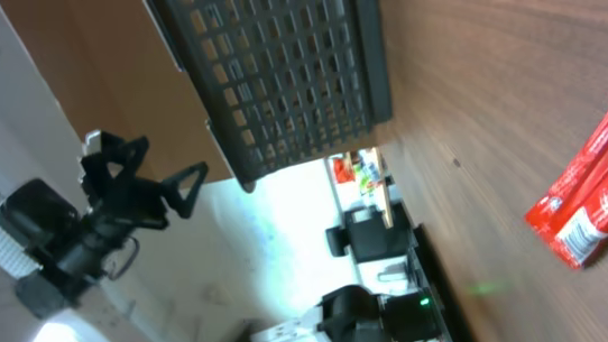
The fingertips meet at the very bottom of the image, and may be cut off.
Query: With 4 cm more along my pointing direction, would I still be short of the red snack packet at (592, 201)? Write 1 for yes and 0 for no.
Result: 1
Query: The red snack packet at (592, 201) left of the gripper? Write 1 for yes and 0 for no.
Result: 0
